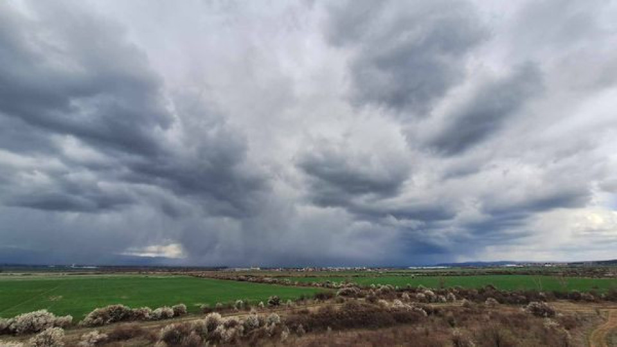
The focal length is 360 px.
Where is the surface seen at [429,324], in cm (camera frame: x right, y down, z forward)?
(1308, 1643, 3916)

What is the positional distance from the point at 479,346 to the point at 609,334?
16.3m

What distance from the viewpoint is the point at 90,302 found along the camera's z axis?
158ft

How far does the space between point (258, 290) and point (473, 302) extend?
39.3m

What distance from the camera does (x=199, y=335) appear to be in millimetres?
30641

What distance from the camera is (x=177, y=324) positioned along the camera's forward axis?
111 ft

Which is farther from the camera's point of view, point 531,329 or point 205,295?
point 205,295

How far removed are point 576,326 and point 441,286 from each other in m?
43.8

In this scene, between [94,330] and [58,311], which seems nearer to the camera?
[94,330]

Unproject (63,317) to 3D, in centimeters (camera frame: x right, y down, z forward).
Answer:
(-2303, 1355, 3388)

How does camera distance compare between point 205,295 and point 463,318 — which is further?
point 205,295

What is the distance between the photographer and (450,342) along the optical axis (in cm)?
2978

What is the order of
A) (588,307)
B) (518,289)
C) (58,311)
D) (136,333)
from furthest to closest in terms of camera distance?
1. (518,289)
2. (588,307)
3. (58,311)
4. (136,333)

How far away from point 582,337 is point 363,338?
19.3m

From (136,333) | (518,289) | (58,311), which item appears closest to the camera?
(136,333)

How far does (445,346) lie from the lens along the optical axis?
1115 inches

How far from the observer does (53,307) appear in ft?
141

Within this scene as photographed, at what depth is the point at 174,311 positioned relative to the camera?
4134 centimetres

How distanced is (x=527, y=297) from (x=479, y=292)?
26.3ft

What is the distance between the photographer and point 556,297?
6197 centimetres

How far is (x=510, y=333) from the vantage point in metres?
31.7

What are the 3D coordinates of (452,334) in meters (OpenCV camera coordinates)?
(12.51, 13.95, 31.27)

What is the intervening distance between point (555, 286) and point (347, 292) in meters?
48.1
